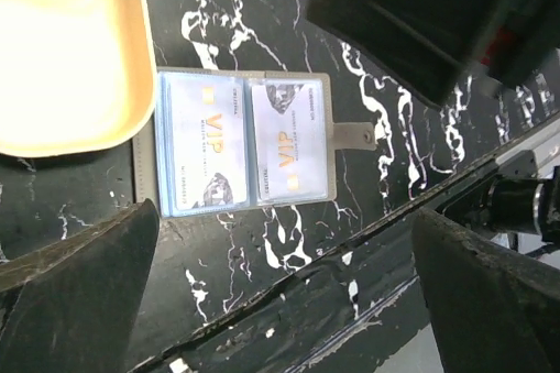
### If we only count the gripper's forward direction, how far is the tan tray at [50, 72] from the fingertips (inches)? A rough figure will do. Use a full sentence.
In the gripper's forward direction, the gap from the tips to the tan tray at [50, 72] measures 5 inches.

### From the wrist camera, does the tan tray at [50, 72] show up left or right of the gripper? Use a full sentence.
In the photo, the tan tray at [50, 72] is found to the left of the gripper.

